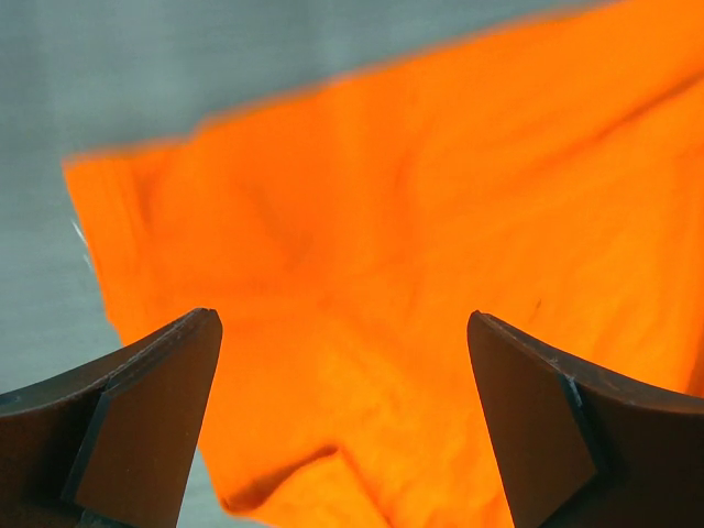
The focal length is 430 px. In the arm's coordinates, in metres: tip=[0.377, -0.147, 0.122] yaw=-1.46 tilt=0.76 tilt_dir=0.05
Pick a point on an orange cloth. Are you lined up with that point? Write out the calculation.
Orange cloth: at (509, 173)
Spot straight below the gripper: (334, 276)
Error right in the image ≈ 0.100 m
Error up in the image ≈ 0.059 m
Image right, in the arm's axes = (cos(yaw), sin(yaw)) = (cos(-1.46), sin(-1.46)) = (0.111, -0.994)
Image up, in the arm's axes = (-sin(yaw), cos(yaw)) = (0.994, 0.111)
Move = error right × image right + error up × image up = 0.100 × (0.111, -0.994) + 0.059 × (0.994, 0.111) = (0.070, -0.093) m
New position = tip + move = (0.377, -0.147) + (0.070, -0.093) = (0.447, -0.240) m
Distance to move = √(0.070² + (-0.093)²) = 0.116 m
Lined up (within 0.02 m)? 0.116 ≥ 0.02, so no
